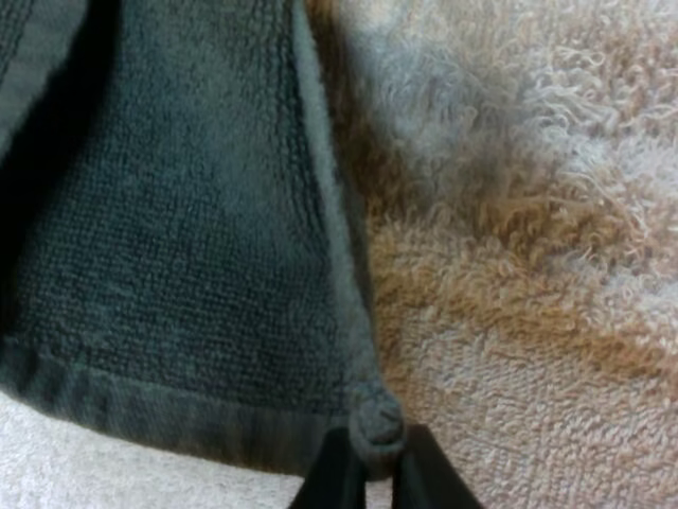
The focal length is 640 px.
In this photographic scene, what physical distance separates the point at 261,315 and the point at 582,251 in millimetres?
85

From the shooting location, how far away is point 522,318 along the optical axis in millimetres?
175

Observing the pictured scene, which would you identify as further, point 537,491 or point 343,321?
point 537,491

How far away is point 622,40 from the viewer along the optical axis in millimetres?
160

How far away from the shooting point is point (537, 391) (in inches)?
7.01

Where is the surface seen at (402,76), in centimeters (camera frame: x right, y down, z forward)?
(1.4, -4.9, 16.9)

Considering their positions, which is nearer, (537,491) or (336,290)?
(336,290)

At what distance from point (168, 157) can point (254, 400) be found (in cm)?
6.1

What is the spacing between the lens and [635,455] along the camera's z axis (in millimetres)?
177

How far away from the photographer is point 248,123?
145 millimetres

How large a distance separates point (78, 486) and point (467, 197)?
148mm

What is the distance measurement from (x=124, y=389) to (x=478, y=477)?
10.0cm

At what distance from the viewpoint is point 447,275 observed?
0.176m

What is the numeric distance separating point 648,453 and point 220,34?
0.154m

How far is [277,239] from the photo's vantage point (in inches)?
5.91

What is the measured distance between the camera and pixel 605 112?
16.4 cm

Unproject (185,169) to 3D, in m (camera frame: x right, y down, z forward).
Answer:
(-0.038, -0.023, 0.155)

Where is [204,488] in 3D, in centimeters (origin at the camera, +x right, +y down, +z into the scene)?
(-4.3, 6.8, 19.7)

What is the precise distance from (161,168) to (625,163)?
11.5 cm

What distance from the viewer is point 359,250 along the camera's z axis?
154mm
